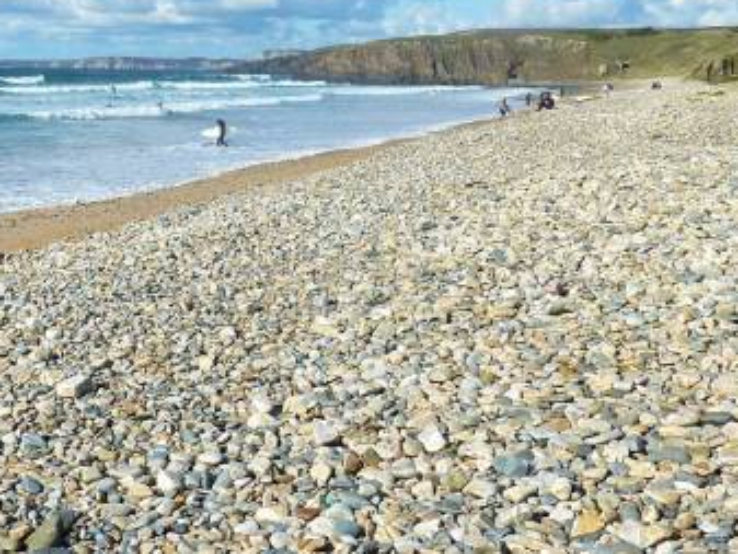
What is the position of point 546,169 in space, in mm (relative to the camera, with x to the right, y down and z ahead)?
(3632, -2251, 22186)

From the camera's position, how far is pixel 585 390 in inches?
307

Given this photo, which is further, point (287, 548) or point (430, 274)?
point (430, 274)

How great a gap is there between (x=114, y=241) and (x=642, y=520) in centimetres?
1263

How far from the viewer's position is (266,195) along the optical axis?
2250 centimetres

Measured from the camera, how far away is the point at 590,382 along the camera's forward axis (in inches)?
313

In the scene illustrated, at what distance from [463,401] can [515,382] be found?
0.51 metres

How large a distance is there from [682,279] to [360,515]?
5.32 meters

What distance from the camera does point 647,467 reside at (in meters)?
6.54

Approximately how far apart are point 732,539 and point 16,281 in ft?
34.1

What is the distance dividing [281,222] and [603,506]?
37.9 feet

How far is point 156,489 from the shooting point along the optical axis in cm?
677

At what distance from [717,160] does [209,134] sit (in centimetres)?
3298

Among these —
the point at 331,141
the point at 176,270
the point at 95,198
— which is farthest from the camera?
the point at 331,141

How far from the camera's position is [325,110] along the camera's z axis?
2962 inches

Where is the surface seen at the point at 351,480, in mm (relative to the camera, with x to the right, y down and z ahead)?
(-125, 1278, 6732)

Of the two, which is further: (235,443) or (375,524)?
(235,443)

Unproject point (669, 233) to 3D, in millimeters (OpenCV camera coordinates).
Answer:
(3423, -527, 12563)

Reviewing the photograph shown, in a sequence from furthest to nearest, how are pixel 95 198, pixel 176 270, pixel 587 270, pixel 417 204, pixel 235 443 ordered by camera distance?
pixel 95 198 > pixel 417 204 > pixel 176 270 > pixel 587 270 > pixel 235 443

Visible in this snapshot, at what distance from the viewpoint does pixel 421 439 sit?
7.20m

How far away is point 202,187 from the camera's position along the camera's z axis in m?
29.1

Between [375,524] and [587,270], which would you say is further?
[587,270]

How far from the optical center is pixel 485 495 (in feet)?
21.0
